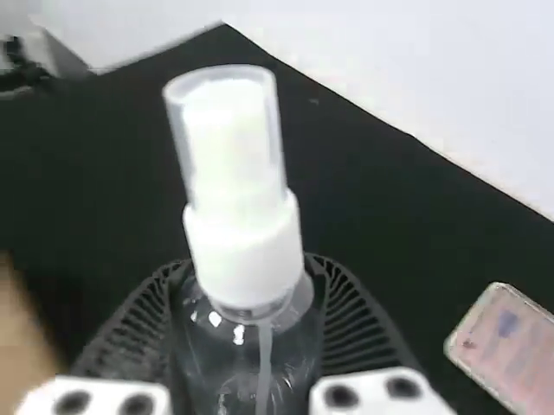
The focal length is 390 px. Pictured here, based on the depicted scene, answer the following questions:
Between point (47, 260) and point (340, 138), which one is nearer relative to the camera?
point (47, 260)

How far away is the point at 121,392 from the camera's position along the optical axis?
0.244ft

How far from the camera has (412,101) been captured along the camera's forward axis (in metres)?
0.392

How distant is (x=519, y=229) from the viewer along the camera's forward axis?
0.313 m

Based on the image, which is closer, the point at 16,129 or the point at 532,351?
the point at 532,351

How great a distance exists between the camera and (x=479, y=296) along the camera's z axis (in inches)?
10.63

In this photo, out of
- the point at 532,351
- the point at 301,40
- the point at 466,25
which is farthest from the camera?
the point at 301,40

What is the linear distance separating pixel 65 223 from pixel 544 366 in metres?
0.330

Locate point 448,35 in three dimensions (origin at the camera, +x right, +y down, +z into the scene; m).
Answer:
(0.152, -0.144, 0.339)

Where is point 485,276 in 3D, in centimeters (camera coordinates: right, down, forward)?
(15.2, 5.2, 28.1)

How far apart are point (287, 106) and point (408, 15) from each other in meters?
0.134

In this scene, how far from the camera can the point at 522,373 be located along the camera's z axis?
0.758 ft

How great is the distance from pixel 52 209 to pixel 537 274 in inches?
14.21

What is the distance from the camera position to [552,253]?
300 millimetres

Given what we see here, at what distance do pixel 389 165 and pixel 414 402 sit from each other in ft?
0.974

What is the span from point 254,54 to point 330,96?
0.353ft

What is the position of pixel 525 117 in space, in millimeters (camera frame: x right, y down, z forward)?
(213, -72, 331)

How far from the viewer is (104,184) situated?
31.5 centimetres

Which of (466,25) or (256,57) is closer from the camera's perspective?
(466,25)

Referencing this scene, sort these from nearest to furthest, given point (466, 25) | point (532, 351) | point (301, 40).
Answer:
1. point (532, 351)
2. point (466, 25)
3. point (301, 40)

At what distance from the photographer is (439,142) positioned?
1.273 feet

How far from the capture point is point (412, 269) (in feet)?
0.929

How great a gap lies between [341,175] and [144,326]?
264 millimetres
